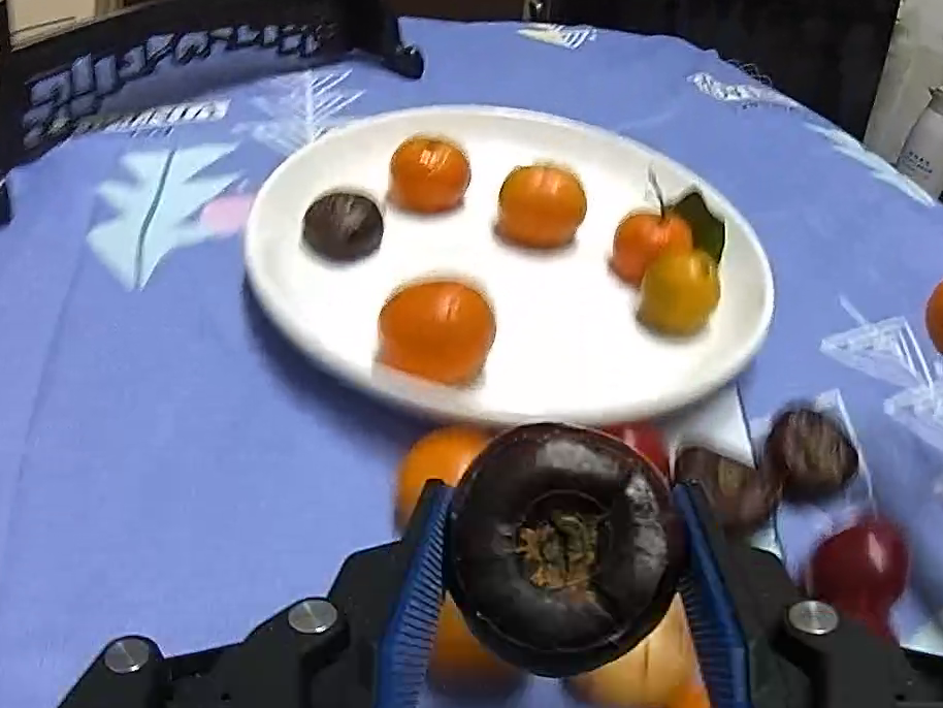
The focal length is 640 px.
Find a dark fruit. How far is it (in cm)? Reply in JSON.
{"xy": [566, 535], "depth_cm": 10.5}
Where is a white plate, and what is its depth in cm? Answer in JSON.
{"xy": [572, 353], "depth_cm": 28.1}
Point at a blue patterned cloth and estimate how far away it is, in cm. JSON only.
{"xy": [44, 437], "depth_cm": 19.1}
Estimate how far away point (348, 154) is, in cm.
33.8
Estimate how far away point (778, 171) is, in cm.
49.7
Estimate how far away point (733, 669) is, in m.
0.069
